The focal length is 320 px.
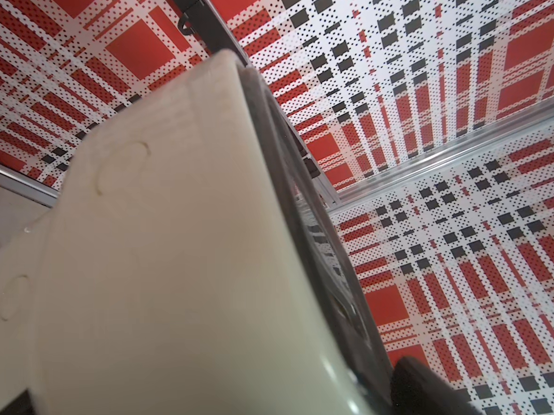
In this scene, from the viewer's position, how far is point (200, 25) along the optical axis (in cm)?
37.0

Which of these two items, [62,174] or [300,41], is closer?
[300,41]

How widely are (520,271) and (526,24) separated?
396 mm

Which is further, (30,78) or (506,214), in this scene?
(506,214)

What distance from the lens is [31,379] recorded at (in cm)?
7.0

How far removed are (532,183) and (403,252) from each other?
0.872ft

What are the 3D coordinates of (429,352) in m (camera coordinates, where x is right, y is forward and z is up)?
(0.284, 0.665, -0.259)

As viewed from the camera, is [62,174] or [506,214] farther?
[506,214]

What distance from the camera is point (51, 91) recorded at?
0.445 metres

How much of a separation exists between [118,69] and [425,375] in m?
0.500

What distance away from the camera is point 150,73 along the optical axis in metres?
0.454

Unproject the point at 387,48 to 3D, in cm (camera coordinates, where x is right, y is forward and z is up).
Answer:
(16.5, 51.1, 22.9)

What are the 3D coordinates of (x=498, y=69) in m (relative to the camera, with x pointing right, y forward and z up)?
(0.380, 0.608, 0.227)

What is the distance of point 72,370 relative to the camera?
6.6 cm

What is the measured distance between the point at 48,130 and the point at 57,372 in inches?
22.95

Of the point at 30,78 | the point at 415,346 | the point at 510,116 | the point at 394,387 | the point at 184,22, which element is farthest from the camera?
the point at 510,116

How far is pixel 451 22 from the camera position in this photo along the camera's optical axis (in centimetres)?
50.1

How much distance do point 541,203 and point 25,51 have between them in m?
0.910

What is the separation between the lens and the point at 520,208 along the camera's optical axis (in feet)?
2.274

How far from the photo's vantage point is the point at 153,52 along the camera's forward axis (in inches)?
16.86

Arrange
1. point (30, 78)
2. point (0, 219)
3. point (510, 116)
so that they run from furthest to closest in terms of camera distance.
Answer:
1. point (510, 116)
2. point (0, 219)
3. point (30, 78)

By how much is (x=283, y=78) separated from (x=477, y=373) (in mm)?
588

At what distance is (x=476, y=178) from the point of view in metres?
0.746
